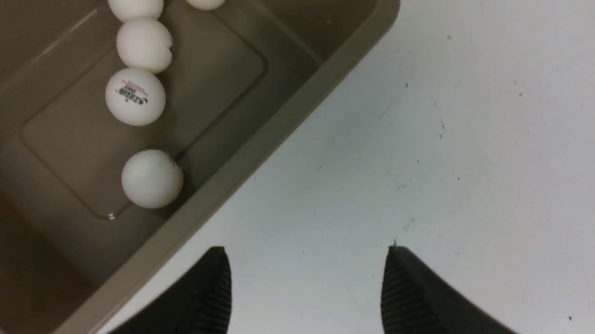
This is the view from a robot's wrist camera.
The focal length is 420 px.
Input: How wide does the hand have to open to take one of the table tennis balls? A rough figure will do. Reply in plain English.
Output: One of the table tennis balls measures 4 cm across.
